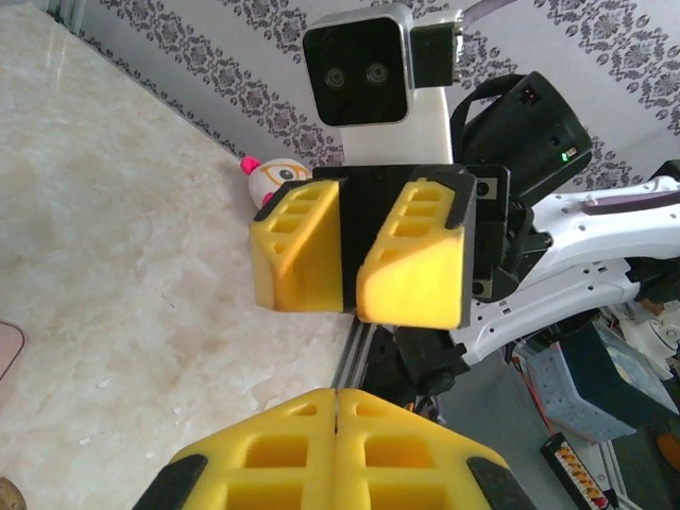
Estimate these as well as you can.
Out of pixel column 129, row 84 and pixel column 675, row 338, the one further from the camera is pixel column 675, row 338.
Out of pixel column 443, row 106 and pixel column 258, row 404, the one further from the camera is pixel column 258, row 404.
Out of pixel column 303, row 274 and pixel column 503, row 38, the one further from the camera is pixel column 503, row 38.
From where the picture was taken, pixel column 668, row 333 is about forty-five inches away.
